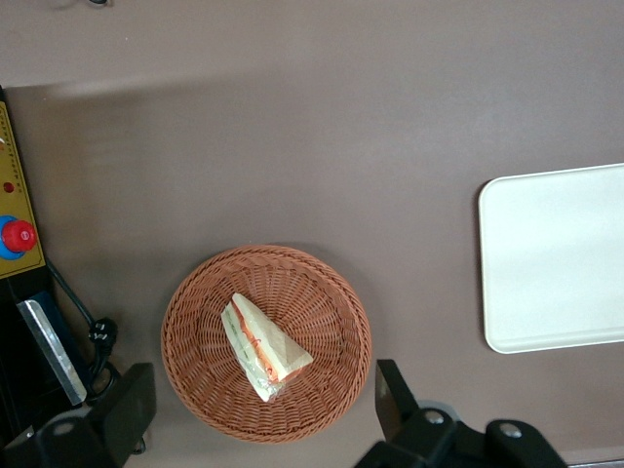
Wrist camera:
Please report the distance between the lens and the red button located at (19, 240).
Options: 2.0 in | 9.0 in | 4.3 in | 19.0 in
19.0 in
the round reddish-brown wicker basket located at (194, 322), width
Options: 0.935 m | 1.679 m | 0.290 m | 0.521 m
0.290 m
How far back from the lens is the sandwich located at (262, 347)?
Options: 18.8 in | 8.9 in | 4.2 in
18.8 in
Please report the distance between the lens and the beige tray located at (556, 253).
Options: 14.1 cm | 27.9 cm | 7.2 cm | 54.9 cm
54.9 cm
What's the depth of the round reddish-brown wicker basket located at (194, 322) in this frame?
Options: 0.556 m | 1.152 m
0.556 m
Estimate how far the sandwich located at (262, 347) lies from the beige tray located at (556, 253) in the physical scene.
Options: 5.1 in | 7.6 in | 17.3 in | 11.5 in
17.3 in
